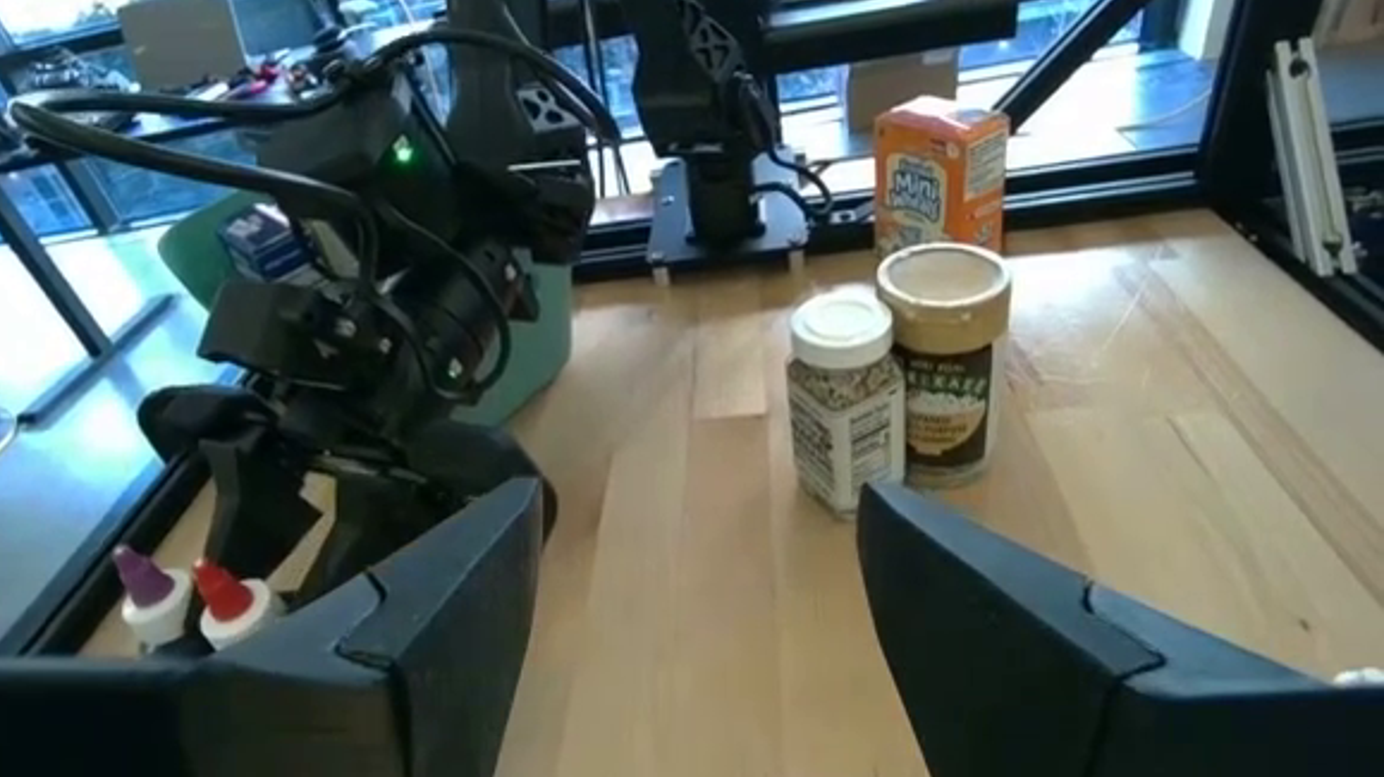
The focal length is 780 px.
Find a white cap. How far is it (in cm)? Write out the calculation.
Position in the image: (840, 323)
Endpoints: (792, 332), (892, 323)
Size in pixels = √((892 - 792)² + (332 - 323)²) = 100 px
Actual size ≈ 4.4 cm
Depth = focal length × actual size / size in pixels = 780 × 4.4 / 100 = 34.3 cm
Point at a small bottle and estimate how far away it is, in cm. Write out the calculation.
Position in the image: (158, 589)
Endpoints: (150, 560), (164, 643)
Size in pixels = √((164 - 150)² + (643 - 560)²) = 84 px
Actual size ≈ 3.2 cm
Depth = focal length × actual size / size in pixels = 780 × 3.2 / 84 = 29.7 cm
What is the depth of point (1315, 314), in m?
0.450
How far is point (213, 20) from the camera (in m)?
2.086
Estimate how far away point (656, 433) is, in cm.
47.9
